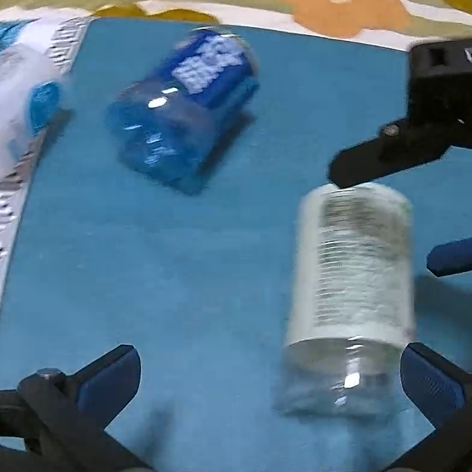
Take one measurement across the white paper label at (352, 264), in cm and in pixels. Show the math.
Real size ≈ 5.5 cm
Endpoints: (296, 262), (410, 268)
Size in the image = √((410 - 296)² + (268 - 262)²) = 114 px
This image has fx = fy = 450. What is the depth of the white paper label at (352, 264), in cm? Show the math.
Distance = focal length × real size / size in the image = 450 × 5.5 / 114 = 21.7 cm
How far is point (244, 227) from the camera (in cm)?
27.0
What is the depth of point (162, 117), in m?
0.231
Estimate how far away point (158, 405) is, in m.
0.213
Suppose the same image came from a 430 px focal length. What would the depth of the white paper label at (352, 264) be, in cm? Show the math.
Distance = focal length × real size / size in the image = 430 × 5.5 / 114 = 20.7 cm
